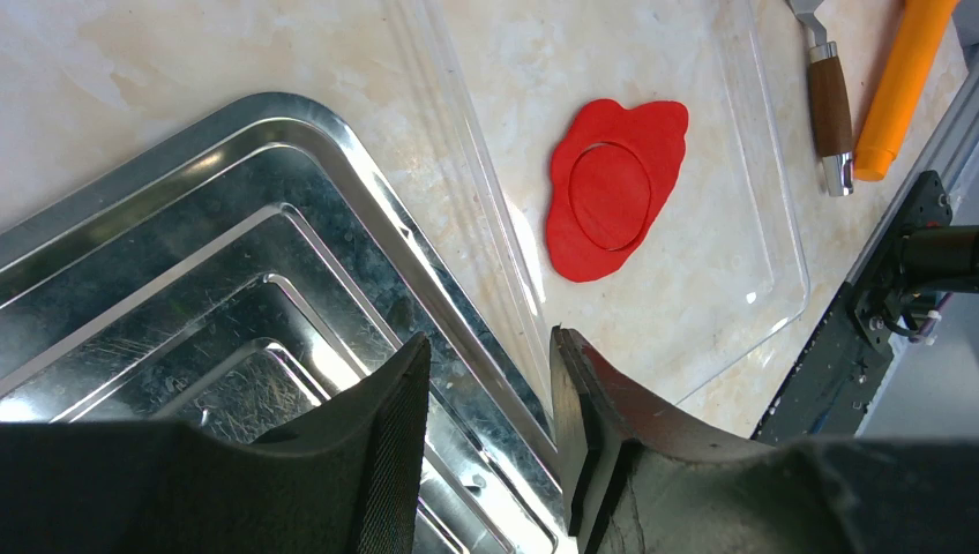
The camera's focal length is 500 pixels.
To push the dough off the nearer of the photo's left and right edges, which side of it do I poke, left or right? -> Left.
For someone looking through this camera's viewfinder, is the dough on their right or left? -> Right.
